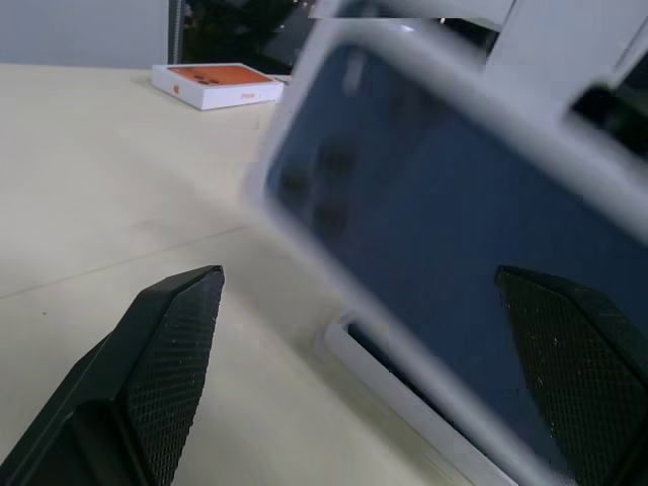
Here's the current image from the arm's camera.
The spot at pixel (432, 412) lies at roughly 0.212 m from the camera.
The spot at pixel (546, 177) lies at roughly 0.119 m from the camera.
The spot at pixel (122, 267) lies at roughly 0.255 m from the camera.
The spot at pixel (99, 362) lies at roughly 0.060 m from the camera.
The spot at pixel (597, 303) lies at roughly 0.072 m from the camera.
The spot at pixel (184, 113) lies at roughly 0.498 m from the camera.
